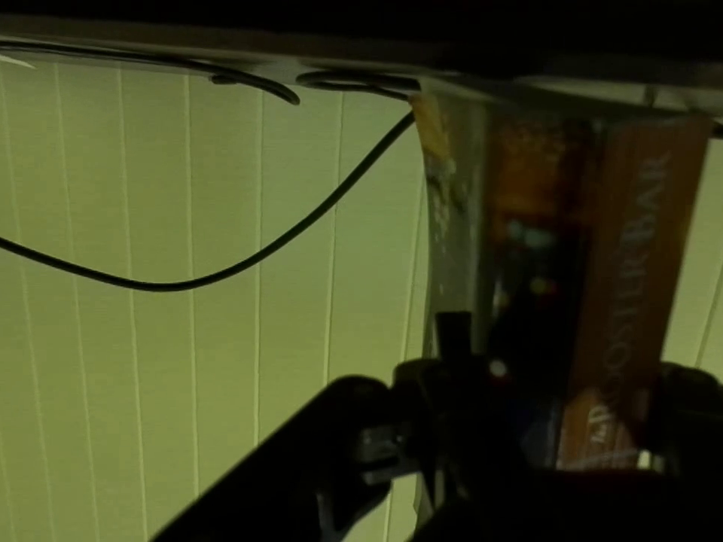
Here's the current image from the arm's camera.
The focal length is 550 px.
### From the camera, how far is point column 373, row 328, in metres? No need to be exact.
Roughly 0.53 m from the viewpoint.

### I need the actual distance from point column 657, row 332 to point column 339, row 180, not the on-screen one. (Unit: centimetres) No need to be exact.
About 41 cm.

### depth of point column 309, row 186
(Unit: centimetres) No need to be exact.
It's about 52 cm away.

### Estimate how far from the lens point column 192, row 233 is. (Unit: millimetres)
596 mm from the camera.

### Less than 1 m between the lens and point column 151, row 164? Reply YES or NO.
YES

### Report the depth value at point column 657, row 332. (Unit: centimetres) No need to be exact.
Point column 657, row 332 sits about 12 cm away.

